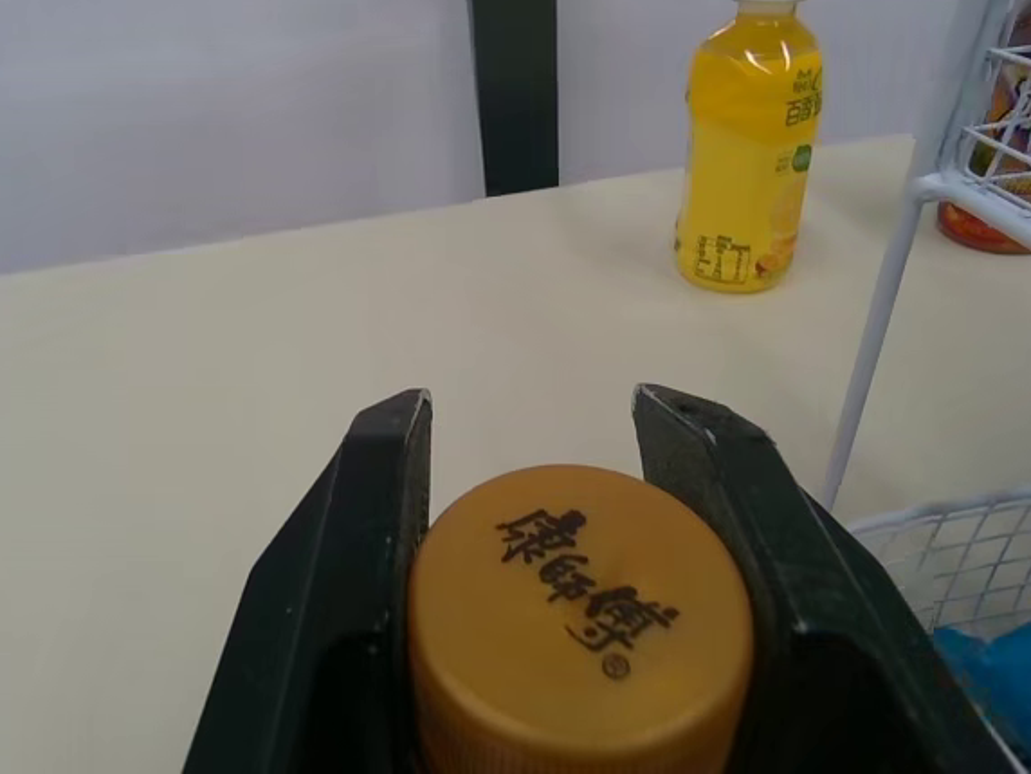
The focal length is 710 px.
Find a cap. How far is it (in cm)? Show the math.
Pixel: (583, 621)
Opposite edges: (410, 619), (750, 619)
Span in pixels = 750 - 410 = 340 px
Real span: about 3.0 cm
Distance = focal length * real span / span in pixels = 710 * 3.0 / 340 = 6.3 cm
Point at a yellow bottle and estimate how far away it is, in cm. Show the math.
Pixel: (754, 80)
Opposite edges: (691, 116), (815, 127)
Span in pixels = sqrt((815 - 691)^2 + (127 - 116)^2) = 124 px
Real span: about 5.6 cm
Distance = focal length * real span / span in pixels = 710 * 5.6 / 124 = 32.1 cm
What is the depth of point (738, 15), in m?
0.321
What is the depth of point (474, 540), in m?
0.068
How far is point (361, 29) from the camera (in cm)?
54.7
